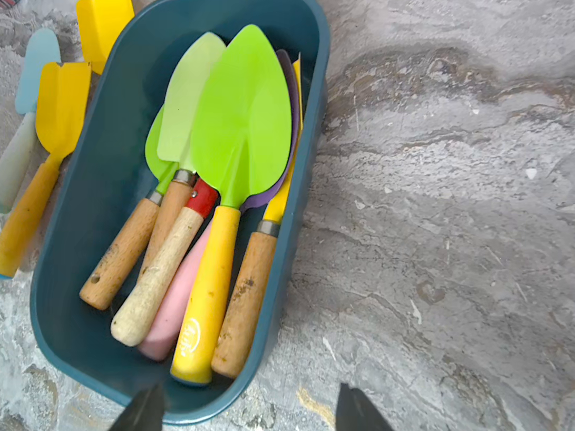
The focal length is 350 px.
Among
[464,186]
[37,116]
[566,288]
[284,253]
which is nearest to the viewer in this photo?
[284,253]

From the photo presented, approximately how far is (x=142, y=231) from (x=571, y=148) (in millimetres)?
274

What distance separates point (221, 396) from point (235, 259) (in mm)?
91

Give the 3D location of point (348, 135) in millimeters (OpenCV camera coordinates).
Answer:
(41, -53, 256)

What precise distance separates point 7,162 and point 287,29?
0.284 m

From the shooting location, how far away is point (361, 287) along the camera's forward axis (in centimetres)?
23.0

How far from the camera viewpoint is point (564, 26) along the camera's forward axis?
0.767 ft

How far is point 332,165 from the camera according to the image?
0.254m

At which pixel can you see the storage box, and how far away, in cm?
(95, 155), 24.5 cm

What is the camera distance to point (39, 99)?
1.093 feet

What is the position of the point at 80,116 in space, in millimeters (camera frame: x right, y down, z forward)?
(-201, -90, 322)

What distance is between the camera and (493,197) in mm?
222

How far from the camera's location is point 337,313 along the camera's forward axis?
0.754ft

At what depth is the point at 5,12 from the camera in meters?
0.428

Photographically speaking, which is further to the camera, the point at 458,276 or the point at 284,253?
the point at 458,276

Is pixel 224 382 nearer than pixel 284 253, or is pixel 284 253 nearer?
pixel 284 253

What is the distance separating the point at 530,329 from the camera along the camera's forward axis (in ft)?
0.665

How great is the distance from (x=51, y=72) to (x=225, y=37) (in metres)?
0.199
